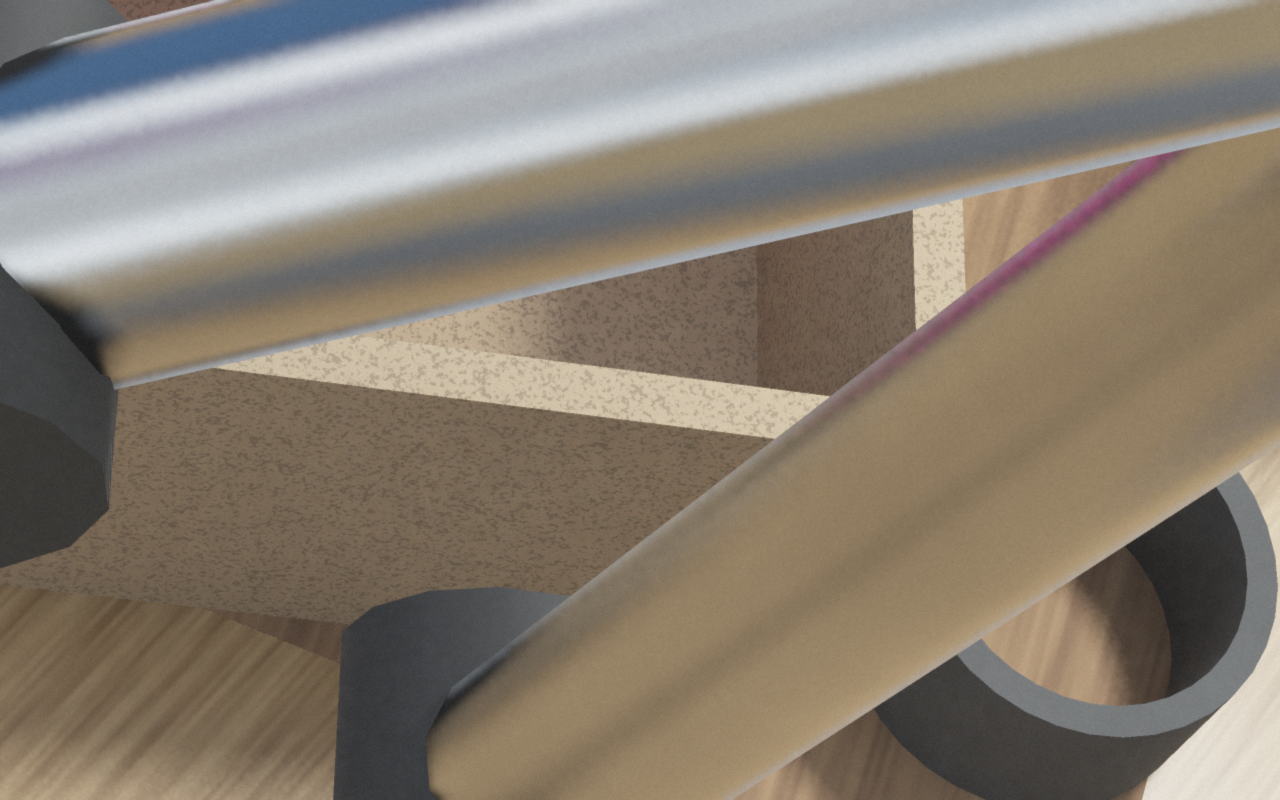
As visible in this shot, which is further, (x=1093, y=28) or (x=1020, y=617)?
(x=1020, y=617)

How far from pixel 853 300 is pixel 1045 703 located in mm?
101

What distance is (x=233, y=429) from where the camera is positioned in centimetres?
90.8

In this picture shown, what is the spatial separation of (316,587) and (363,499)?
49 mm

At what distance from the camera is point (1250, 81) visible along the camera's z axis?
525mm

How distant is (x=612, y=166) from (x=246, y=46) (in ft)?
0.168

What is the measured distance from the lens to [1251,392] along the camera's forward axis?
616mm

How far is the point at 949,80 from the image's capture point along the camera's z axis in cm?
52.8

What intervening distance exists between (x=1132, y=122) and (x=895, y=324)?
1.366 ft

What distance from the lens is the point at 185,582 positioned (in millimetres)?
978

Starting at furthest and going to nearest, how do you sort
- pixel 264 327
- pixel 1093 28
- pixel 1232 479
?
pixel 1232 479 → pixel 264 327 → pixel 1093 28

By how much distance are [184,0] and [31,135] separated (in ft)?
1.654

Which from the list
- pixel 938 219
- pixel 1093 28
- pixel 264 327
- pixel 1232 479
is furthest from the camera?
pixel 1232 479

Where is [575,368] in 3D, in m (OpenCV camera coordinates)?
(-0.013, -0.007, 0.905)

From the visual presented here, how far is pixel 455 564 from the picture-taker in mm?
969

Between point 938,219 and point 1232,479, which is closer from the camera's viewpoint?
point 938,219

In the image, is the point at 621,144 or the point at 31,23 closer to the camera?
the point at 621,144

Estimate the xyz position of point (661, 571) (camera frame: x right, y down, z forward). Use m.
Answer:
(0.004, 0.029, 0.731)

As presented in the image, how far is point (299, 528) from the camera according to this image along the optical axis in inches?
37.48

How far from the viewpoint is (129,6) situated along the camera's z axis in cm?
105.1

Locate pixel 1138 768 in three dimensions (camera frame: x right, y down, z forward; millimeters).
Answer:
(116, 86, 1012)

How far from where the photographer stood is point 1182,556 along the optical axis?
1044 mm

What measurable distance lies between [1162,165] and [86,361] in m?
0.158
